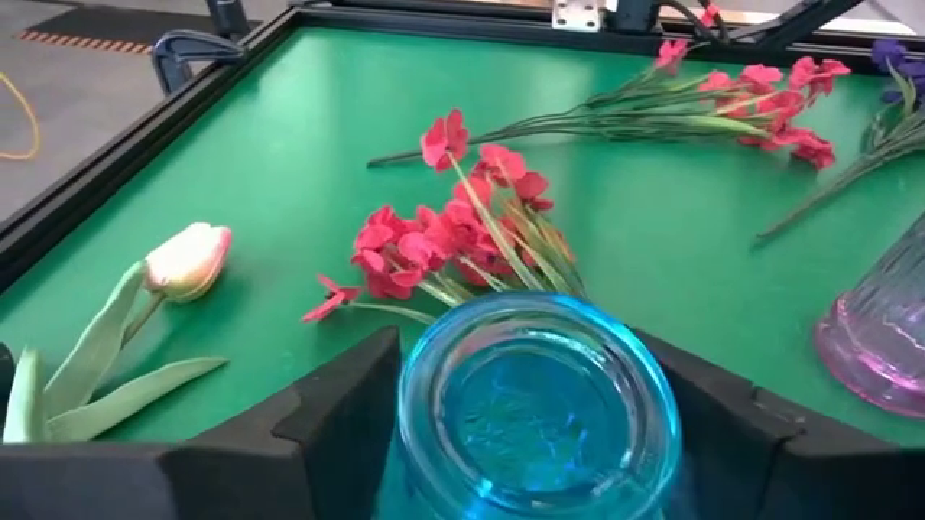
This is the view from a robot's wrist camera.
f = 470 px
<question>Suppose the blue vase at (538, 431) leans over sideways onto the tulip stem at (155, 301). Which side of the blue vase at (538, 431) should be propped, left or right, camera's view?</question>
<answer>left</answer>
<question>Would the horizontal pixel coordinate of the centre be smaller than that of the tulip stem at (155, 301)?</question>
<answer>no</answer>
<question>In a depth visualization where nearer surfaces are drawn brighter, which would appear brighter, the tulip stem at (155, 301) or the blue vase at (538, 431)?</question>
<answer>the blue vase</answer>
